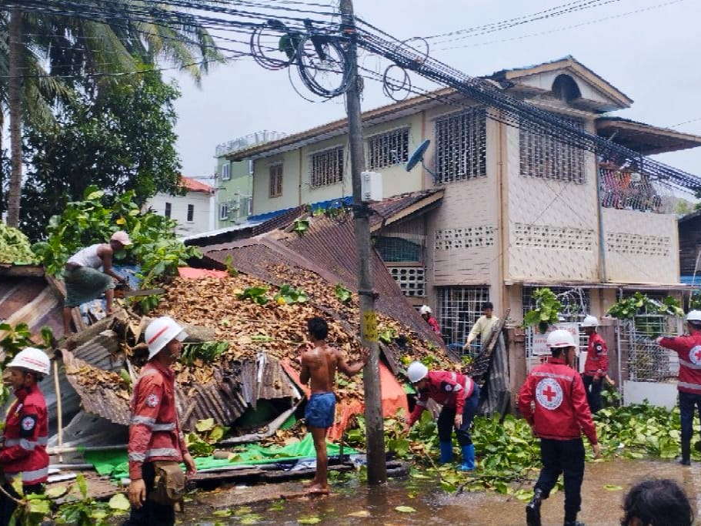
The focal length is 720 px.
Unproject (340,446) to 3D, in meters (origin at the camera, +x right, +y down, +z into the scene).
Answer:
(-0.11, 2.08, 8.14)

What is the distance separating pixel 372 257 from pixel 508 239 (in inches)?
122

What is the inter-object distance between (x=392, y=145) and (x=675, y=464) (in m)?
11.2

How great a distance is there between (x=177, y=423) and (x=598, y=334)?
8.74 meters

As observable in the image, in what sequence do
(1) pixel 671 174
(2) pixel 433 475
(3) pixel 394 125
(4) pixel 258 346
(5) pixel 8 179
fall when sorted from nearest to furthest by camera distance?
(2) pixel 433 475 → (4) pixel 258 346 → (1) pixel 671 174 → (3) pixel 394 125 → (5) pixel 8 179

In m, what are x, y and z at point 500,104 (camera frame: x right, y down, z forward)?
(2.80, -2.95, 13.29)

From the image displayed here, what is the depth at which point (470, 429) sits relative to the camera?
31.2ft

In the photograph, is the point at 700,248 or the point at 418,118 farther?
the point at 700,248

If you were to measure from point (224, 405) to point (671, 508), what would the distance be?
6.46 m

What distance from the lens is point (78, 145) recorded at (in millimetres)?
20497

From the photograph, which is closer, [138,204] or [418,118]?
[418,118]

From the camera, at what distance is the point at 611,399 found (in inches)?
481

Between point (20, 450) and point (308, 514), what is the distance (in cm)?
260

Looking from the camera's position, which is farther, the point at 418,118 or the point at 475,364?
the point at 418,118

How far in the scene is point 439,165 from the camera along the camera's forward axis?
16716 millimetres

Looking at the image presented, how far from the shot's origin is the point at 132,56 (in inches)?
771

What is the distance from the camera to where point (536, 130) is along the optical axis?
1521cm

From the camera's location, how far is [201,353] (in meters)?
8.92

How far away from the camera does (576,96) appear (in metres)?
16.5

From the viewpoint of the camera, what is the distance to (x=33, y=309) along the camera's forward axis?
30.1 ft

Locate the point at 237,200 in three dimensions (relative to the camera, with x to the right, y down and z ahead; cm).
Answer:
(-465, -256, 2952)

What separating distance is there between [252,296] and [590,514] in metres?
6.15

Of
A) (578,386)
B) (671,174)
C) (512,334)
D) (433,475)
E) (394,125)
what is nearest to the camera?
(578,386)
